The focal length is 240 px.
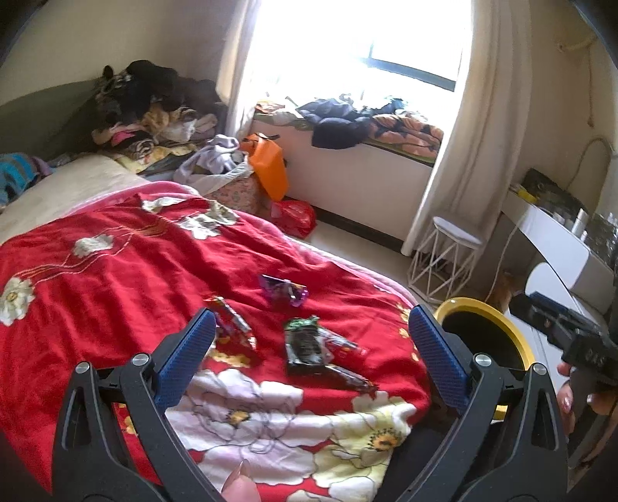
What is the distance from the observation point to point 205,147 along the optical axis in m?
1.348

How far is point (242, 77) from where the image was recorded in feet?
4.606

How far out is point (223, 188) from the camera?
4.422 feet

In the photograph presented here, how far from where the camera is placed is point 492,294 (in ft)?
3.555

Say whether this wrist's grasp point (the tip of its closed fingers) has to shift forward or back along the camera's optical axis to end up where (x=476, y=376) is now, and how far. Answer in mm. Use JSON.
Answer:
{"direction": "back", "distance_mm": 75}

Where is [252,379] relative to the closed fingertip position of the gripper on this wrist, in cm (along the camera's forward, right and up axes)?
(9.5, -6.1, -11.1)

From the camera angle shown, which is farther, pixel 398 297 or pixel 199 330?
pixel 398 297

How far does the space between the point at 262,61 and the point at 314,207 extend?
1287 millimetres

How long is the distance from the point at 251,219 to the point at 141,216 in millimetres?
274

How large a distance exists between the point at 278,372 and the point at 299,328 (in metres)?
0.061

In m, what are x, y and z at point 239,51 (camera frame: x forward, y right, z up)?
(1.311, -0.531, 1.489)

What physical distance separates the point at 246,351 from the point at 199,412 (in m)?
0.101

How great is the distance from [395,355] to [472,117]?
1.332 meters

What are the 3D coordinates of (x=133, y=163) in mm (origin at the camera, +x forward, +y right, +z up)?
(1139, -1116, 520)

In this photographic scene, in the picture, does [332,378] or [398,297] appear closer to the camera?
[332,378]

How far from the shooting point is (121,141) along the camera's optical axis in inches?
42.74

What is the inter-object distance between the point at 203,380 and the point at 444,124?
1712 millimetres

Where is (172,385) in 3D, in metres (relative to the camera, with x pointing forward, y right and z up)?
(0.063, -0.048, -0.050)

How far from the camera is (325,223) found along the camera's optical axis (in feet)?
5.914

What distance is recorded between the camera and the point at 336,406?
8.61 inches

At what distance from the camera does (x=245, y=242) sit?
444 millimetres

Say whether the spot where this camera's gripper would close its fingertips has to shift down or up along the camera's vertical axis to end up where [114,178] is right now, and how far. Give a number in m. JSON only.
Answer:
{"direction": "up", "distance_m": 0.315}

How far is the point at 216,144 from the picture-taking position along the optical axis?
1359 millimetres

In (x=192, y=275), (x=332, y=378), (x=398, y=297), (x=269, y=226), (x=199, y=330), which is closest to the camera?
(x=199, y=330)

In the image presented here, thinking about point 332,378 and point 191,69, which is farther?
point 191,69

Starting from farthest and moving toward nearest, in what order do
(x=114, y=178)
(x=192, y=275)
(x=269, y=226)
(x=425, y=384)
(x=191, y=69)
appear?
(x=191, y=69), (x=114, y=178), (x=269, y=226), (x=192, y=275), (x=425, y=384)

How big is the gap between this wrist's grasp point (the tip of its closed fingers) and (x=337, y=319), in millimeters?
230
